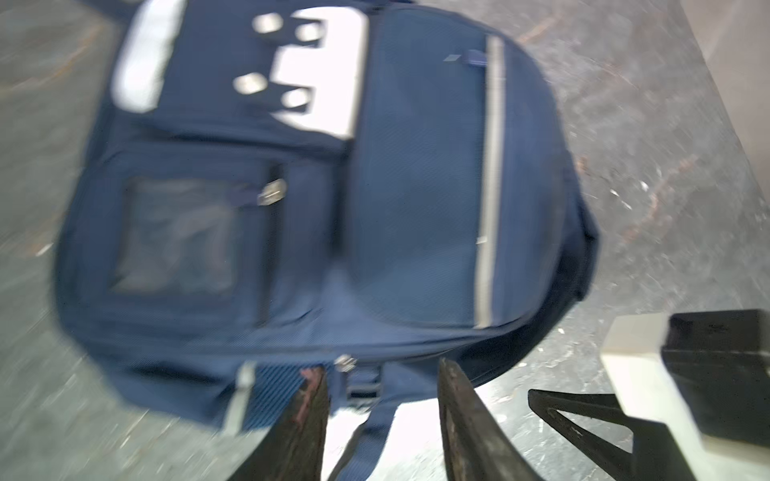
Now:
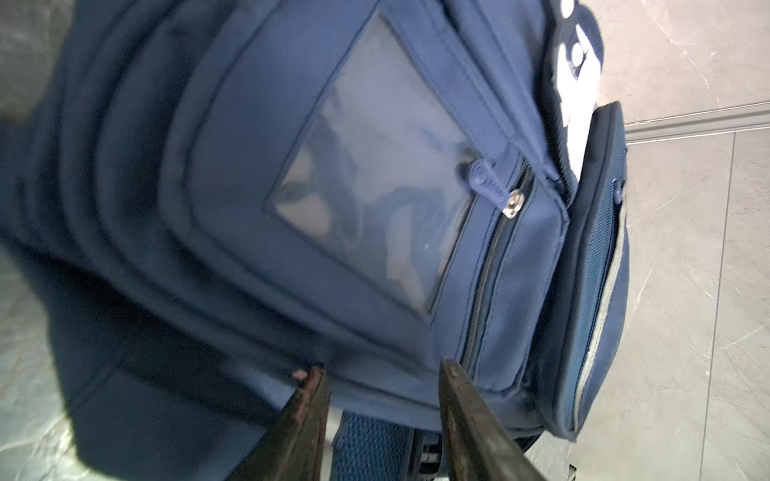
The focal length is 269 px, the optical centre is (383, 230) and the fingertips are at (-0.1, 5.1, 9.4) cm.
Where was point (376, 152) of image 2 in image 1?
[166, 230]
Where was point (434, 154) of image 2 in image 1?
[204, 208]
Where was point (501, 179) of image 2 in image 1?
[253, 186]
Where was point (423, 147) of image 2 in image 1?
[195, 209]
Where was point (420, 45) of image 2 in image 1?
[163, 168]
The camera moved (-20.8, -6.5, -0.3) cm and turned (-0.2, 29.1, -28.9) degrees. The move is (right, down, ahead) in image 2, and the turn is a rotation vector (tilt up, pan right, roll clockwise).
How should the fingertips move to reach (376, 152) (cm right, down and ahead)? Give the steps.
Match in image 1: (166, 230)
Lens distortion: small
Corrected for the turn = (166, 230) rotated by (0.2, -29.1, 28.9) degrees = (-194, -38)
Shift in x = -194 − 376 = -570 px
Pixels from centre = -194 − 383 = -577 px
Depth = (focal length × move right − pixels from centre × move ahead) / shift = (269 × (-20.8) − (-577) × (-0.3)) / (-570) = (-5595.2 − 173.1) / (-570) = -5768.3 / (-570) = 10.1 cm
Right of the camera ≈ -0.2 cm
Down from the camera ≈ -2.7 cm
From the fingertips = (right, down, depth) − fingertips = (-0.2, -2.7, 10.1) − (-0.1, 5.1, 9.4) = (-0.1, -7.8, 0.7) cm
Would closing now pinch that exact spot? no
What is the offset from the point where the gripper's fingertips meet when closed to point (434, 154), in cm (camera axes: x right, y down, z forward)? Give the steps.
Match in image 1: (204, 208)
Lens distortion: small
Corrected for the turn = (204, 208) rotated by (0.2, -29.1, 28.9) degrees = (-51, -6)
Shift in x = -51 − 434 = -485 px
Pixels from centre = -51 − 383 = -434 px
Depth = (focal length × move right − pixels from centre × move ahead) / shift = (269 × (-20.8) − (-434) × (-0.3)) / (-485) = (-5595.2 − 130.2) / (-485) = -5725.4 / (-485) = 11.8 cm
Right of the camera ≈ 2.2 cm
Down from the camera ≈ -3.1 cm
From the fingertips = (right, down, depth) − fingertips = (2.2, -3.1, 11.8) − (-0.1, 5.1, 9.4) = (2.3, -8.2, 2.4) cm
Would closing now pinch that exact spot? no
